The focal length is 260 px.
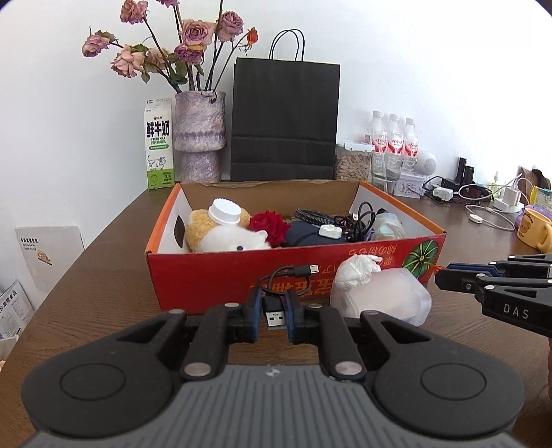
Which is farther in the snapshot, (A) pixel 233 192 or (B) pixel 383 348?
(A) pixel 233 192

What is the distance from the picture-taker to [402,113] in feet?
2.229

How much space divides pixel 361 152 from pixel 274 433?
2.188ft

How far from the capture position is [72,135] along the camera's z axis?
1.959ft

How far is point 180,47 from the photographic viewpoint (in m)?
0.390

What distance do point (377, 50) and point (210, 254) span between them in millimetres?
771

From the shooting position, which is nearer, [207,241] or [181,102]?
[207,241]

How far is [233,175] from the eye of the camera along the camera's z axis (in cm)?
60.7

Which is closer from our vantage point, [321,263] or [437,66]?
[321,263]

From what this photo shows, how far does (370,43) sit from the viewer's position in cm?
57.9

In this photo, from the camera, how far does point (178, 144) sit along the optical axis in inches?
22.32

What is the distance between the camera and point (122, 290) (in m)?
0.257

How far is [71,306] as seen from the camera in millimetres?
216

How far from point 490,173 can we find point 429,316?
100.4 cm

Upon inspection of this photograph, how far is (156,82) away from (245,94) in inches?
11.21

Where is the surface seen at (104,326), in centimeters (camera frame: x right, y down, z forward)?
(-16.8, 9.6, 20.3)

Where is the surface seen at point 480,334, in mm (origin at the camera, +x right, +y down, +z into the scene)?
(230, 116, 199)

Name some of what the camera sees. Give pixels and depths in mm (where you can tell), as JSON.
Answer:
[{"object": "black USB cable", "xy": [274, 312]}, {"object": "table", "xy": [104, 276], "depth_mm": 277}]
